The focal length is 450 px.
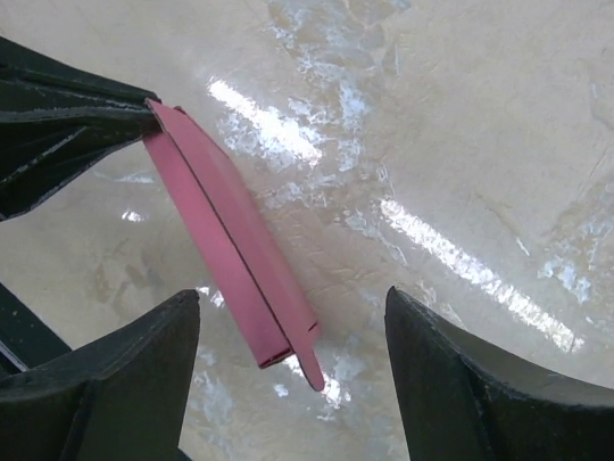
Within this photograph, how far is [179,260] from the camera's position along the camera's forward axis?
11.40 inches

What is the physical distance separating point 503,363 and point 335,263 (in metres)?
0.190

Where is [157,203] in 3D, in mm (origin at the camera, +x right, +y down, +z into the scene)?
(-100, -18, 296)

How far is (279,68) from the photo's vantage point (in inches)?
11.54

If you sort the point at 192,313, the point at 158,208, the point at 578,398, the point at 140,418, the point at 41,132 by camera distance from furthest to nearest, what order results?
the point at 158,208, the point at 41,132, the point at 192,313, the point at 140,418, the point at 578,398

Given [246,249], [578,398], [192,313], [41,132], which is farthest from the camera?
[246,249]

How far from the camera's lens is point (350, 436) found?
26.2 cm

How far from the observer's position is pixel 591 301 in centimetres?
25.1

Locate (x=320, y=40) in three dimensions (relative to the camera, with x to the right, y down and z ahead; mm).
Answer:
(8, -122, 291)

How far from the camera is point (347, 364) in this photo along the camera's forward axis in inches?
10.50

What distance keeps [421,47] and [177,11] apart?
6.55 inches

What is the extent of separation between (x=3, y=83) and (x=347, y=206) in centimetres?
18.5

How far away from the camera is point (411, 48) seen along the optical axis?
0.282 meters

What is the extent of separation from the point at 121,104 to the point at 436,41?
19.4 cm

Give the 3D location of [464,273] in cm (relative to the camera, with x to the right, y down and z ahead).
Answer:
(9.2, 2.5, 26.3)

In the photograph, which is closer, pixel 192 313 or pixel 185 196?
pixel 192 313

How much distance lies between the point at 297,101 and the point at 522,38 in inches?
5.51

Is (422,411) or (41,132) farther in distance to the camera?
(41,132)

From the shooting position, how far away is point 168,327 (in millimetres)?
111

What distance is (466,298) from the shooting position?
0.261 metres

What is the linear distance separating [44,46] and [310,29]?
197mm

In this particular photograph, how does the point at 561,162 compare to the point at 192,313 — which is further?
the point at 561,162

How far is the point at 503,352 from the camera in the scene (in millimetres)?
93
